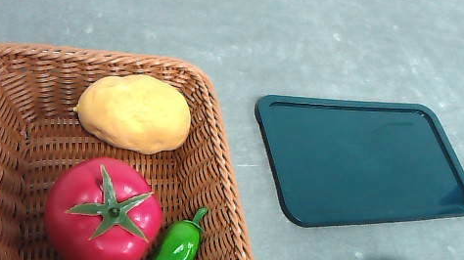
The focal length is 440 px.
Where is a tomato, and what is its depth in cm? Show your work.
Location: (102, 211)
Edges: (61, 176), (142, 257)
Size in the image = sqrt((142 - 61)^2 + (257 - 176)^2) = 115 px
Physical size: about 7.8 cm
Depth = focal length * physical size / size in the image = 440 * 7.8 / 115 = 29.8 cm
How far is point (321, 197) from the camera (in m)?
0.468
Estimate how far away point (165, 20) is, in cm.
52.1
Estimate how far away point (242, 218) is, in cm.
35.3
